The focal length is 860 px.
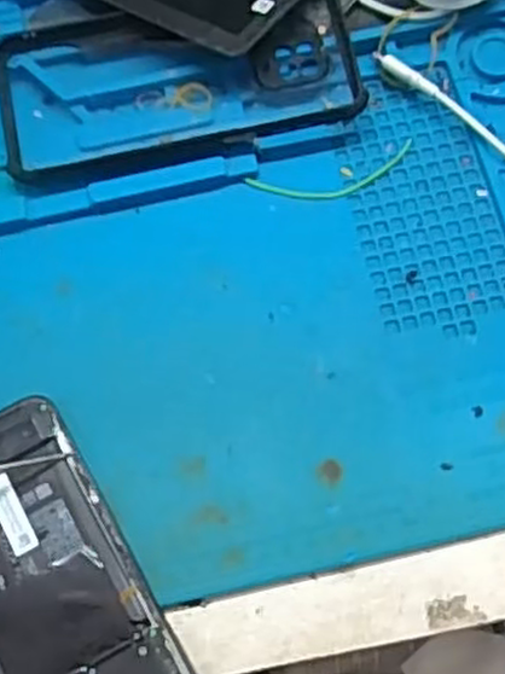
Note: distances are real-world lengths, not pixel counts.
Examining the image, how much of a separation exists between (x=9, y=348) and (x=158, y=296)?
7.2 centimetres

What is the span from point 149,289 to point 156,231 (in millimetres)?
29

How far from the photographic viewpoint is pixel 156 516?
1.171 ft

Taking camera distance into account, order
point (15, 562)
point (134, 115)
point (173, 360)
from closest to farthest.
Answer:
point (15, 562) < point (173, 360) < point (134, 115)

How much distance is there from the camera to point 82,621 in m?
0.333

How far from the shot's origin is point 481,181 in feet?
1.357

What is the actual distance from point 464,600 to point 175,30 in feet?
0.951

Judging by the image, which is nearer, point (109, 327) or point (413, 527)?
point (413, 527)

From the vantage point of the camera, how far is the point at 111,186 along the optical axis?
0.410 metres

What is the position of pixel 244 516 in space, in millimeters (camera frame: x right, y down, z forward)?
(-3, 76, 358)

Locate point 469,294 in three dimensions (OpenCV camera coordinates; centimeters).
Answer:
(9.9, -1.9, 39.3)

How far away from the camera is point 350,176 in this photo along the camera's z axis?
417mm

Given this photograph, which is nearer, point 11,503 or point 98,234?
point 11,503

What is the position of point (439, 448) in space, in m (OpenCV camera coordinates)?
(0.081, 0.048, 0.366)

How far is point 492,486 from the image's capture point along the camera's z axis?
35.9 centimetres

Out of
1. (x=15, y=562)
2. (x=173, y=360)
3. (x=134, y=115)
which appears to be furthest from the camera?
(x=134, y=115)

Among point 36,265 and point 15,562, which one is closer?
point 15,562

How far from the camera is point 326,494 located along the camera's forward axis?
359mm

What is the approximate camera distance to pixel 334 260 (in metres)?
0.401

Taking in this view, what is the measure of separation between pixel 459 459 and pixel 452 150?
15.3cm

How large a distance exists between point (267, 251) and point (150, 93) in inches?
4.01

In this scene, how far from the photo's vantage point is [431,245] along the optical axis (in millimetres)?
403
